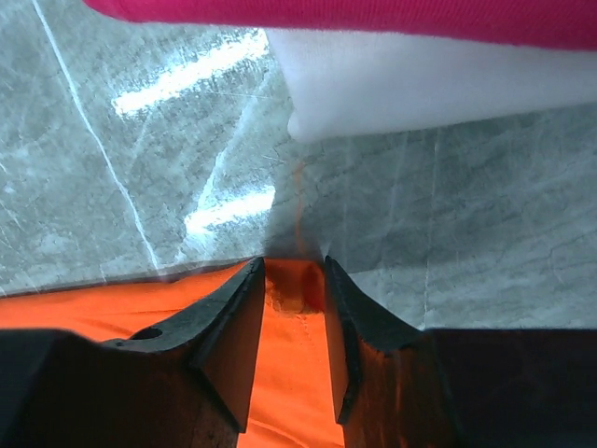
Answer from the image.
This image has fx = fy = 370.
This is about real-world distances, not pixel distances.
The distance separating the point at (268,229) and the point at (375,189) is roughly 0.045 metres.
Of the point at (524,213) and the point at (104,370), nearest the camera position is the point at (104,370).
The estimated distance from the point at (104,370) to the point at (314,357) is 0.151 metres.
